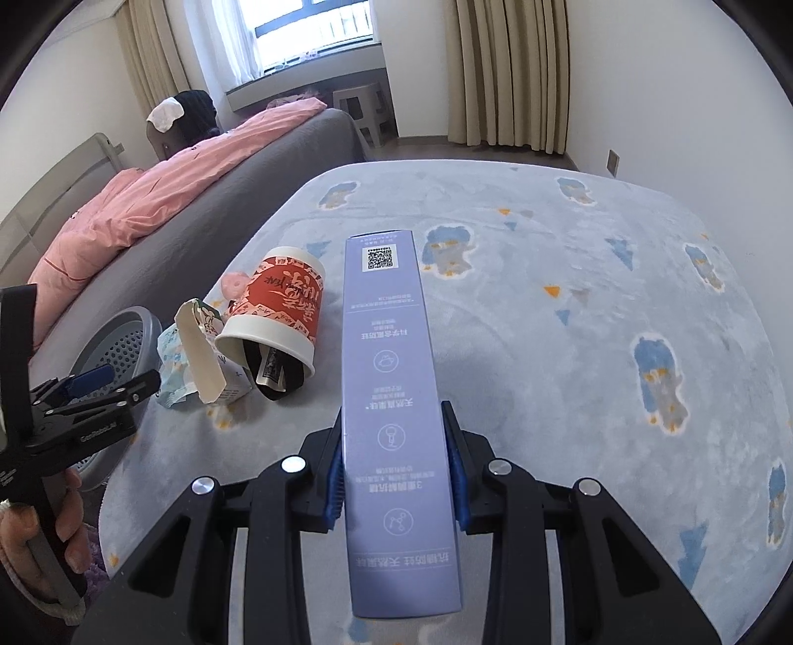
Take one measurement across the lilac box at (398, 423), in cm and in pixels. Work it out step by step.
True span ~ 3.1 cm
Edge pixels: (343, 429), (442, 420)
Apparent span = sqrt((442 - 343)**2 + (429 - 420)**2) = 99 px
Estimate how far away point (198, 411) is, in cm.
21.4
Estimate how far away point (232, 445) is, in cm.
19.2
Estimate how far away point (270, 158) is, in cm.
64.0
